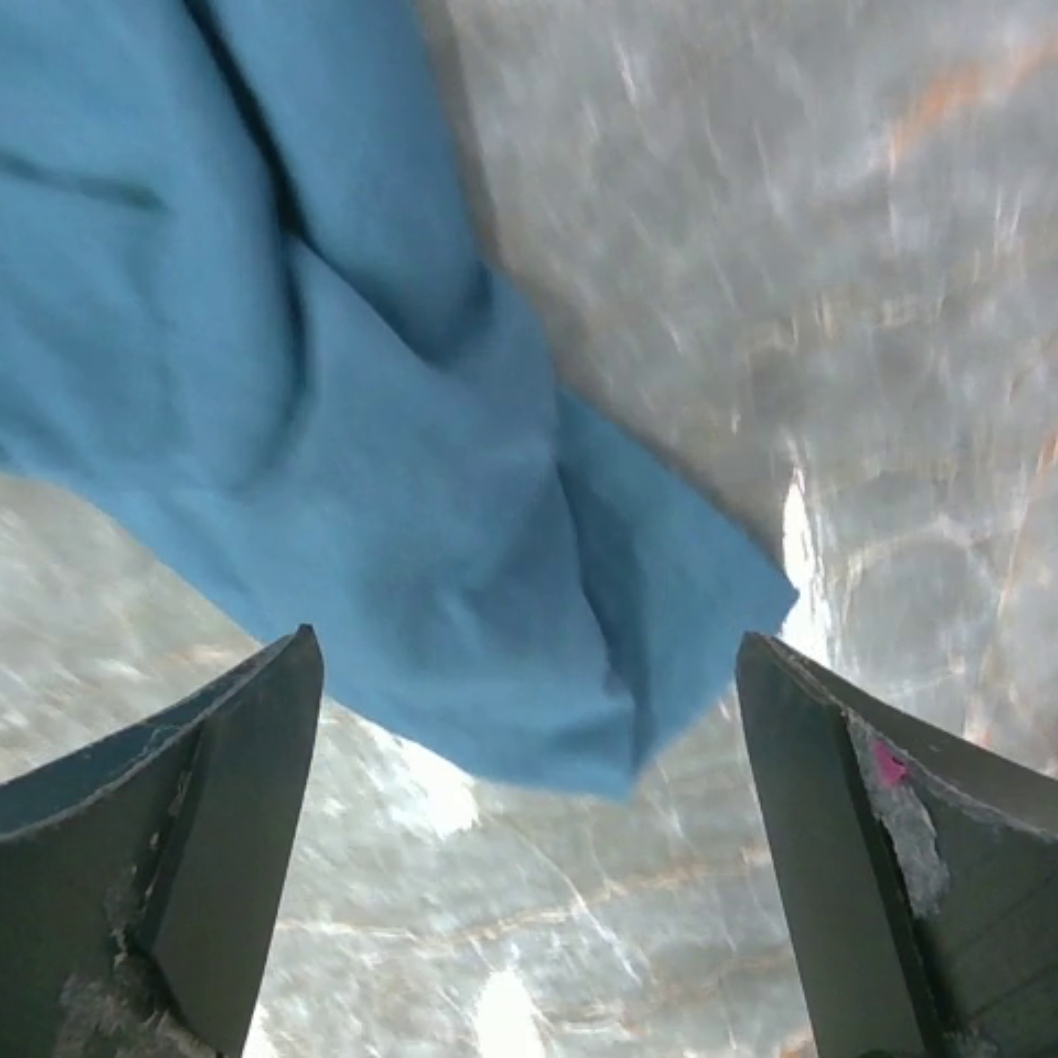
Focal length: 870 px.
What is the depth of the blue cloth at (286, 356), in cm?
23.4
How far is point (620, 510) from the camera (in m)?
0.232
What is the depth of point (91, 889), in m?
0.073
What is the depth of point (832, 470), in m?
0.222
